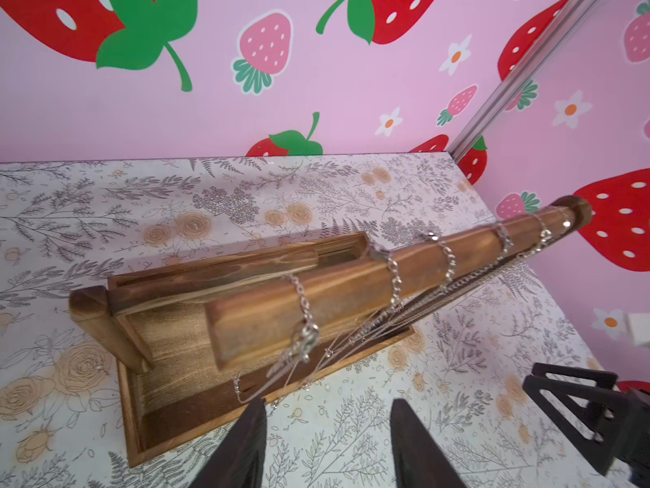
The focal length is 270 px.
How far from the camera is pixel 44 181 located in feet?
1.054

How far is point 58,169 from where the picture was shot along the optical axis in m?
0.334

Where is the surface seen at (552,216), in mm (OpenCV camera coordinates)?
(137, -15, 159)

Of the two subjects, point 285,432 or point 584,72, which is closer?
point 285,432

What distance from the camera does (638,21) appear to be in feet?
1.411

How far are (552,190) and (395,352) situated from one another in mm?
501

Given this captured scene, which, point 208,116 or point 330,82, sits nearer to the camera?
point 208,116

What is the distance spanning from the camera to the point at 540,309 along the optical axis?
0.496m

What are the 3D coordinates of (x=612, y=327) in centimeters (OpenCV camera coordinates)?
(57.3, 15.4, 51.4)

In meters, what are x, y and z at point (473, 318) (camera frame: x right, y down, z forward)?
(0.240, 0.114, 0.428)

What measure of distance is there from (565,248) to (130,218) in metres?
0.776

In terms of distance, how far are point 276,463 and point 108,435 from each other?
14.6 centimetres

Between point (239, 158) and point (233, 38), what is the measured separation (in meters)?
0.147

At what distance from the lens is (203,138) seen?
1.330ft

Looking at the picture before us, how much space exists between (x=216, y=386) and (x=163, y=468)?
68 millimetres

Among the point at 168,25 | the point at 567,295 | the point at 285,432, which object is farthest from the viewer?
the point at 567,295

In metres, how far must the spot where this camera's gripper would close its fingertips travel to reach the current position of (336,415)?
0.234

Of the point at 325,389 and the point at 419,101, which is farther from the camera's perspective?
the point at 419,101

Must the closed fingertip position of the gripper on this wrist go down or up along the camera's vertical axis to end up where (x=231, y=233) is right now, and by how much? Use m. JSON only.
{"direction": "up", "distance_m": 0.065}

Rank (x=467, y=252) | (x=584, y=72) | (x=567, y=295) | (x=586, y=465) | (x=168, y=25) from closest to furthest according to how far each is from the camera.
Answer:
(x=467, y=252)
(x=168, y=25)
(x=586, y=465)
(x=584, y=72)
(x=567, y=295)

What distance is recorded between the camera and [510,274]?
0.515 meters

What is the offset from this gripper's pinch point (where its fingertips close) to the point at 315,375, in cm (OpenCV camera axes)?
(-1.4, 8.6, 21.0)

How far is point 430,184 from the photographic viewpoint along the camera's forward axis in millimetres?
574

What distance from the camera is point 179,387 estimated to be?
26.0 centimetres

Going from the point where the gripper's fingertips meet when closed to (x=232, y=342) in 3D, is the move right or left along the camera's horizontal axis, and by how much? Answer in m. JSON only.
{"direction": "left", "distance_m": 0.026}

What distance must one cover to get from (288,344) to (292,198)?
36.6cm

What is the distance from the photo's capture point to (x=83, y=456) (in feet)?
0.724
